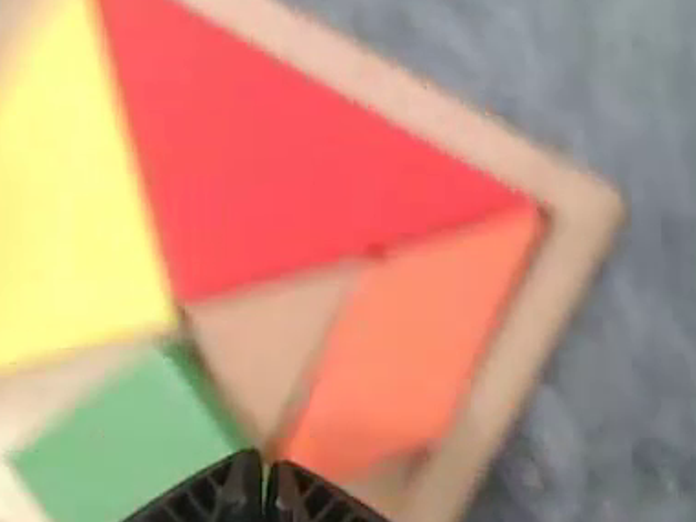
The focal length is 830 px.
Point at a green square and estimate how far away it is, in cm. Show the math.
Location: (152, 424)
Opposite edges: (38, 499), (211, 389)
Size in pixels = sqrt((211 - 38)^2 + (499 - 389)^2) = 205 px
Real size: about 3.6 cm
Depth = focal length * real size / size in pixels = 830 * 3.6 / 205 = 14.6 cm
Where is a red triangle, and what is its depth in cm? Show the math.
Location: (275, 176)
Opposite edges: (187, 301), (311, 78)
Size in pixels = sqrt((311 - 187)^2 + (301 - 78)^2) = 255 px
Real size: about 4.7 cm
Depth = focal length * real size / size in pixels = 830 * 4.7 / 255 = 15.3 cm
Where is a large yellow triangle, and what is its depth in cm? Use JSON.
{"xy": [19, 259], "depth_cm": 14.8}
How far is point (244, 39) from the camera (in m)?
0.154
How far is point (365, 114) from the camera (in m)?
0.154
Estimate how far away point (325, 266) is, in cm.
15.1
